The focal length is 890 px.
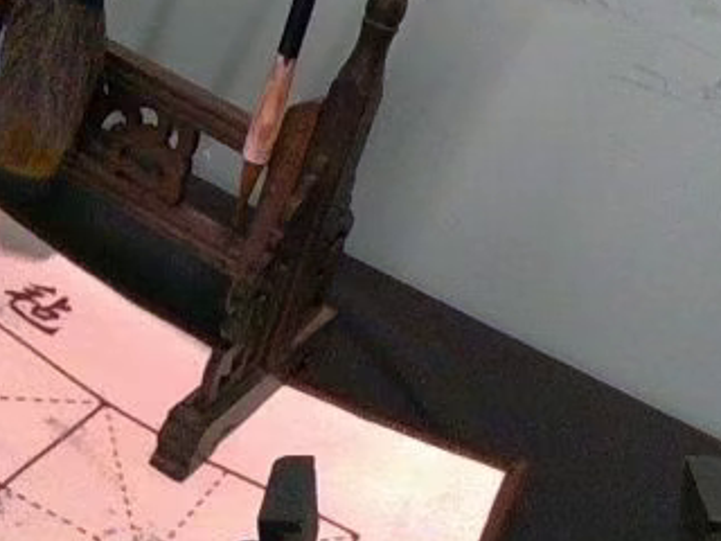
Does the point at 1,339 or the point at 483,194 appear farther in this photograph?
the point at 483,194

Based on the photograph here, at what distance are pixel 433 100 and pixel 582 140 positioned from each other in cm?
7.2

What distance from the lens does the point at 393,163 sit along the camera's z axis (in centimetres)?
42.8

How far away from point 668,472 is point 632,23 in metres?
0.193

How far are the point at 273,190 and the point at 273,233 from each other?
0.57 inches

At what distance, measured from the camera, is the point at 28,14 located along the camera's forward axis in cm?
29.0

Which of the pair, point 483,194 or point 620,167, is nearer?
point 620,167

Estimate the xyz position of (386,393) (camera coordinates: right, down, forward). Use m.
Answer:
(0.012, 0.050, 0.371)

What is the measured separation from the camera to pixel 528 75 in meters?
0.387

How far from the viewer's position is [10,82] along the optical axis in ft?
0.992

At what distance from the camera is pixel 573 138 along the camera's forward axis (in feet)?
1.279

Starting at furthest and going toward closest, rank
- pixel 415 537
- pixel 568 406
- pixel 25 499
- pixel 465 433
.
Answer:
1. pixel 568 406
2. pixel 465 433
3. pixel 415 537
4. pixel 25 499

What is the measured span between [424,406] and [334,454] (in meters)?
0.053

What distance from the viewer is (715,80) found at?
14.03 inches

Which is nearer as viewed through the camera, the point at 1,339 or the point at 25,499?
the point at 25,499

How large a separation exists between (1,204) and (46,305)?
0.073m

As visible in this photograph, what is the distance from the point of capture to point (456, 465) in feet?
1.119

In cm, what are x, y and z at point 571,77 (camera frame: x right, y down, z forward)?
(9.3, -8.5, 38.0)

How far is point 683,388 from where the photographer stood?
0.413 meters

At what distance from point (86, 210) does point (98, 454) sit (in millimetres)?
142

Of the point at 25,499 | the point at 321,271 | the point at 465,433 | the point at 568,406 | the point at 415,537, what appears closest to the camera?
the point at 25,499

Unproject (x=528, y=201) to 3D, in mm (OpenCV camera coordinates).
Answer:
(79, -32, 409)

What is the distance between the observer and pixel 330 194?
291 mm
